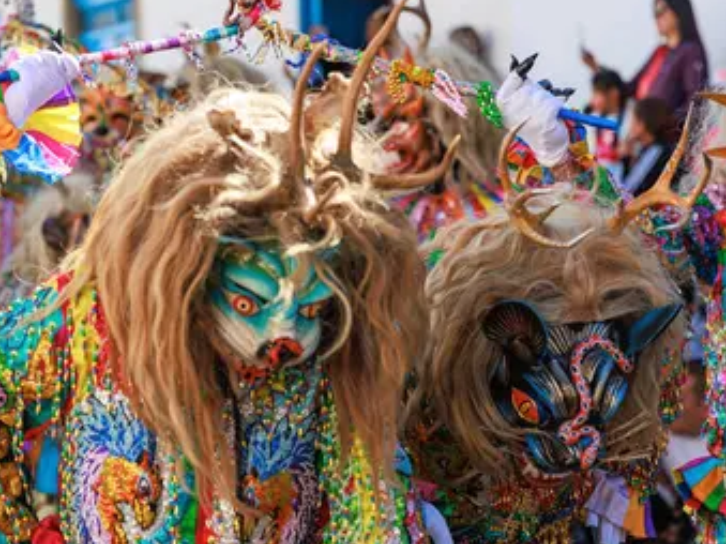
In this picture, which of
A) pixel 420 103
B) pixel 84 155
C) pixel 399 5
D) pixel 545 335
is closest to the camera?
pixel 399 5

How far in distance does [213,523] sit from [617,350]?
0.97 meters

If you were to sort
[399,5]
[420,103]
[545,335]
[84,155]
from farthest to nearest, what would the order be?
[84,155], [420,103], [545,335], [399,5]

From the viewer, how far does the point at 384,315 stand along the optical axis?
8.69 feet

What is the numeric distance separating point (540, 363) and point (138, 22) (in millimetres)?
9056

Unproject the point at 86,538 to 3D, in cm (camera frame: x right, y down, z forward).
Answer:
(-46, 44, 279)

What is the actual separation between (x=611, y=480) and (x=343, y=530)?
1109mm

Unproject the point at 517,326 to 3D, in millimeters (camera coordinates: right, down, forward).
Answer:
(293, 104, 3229)

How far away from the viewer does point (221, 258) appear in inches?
102

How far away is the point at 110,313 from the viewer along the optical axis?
2631mm

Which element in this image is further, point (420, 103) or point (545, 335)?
point (420, 103)

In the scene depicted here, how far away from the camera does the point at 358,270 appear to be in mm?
2644

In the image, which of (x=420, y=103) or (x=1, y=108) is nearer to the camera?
(x=1, y=108)

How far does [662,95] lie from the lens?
7.16 metres

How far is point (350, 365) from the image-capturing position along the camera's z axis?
272cm

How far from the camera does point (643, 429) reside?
3.47 metres

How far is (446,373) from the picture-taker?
10.9 ft

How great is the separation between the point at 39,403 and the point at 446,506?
3.12 feet

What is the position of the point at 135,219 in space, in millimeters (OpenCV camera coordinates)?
(-350, -81, 2616)

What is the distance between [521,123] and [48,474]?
2.01m

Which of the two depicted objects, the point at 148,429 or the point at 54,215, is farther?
the point at 54,215

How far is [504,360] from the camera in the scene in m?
3.27

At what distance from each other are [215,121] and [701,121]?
1.99 m
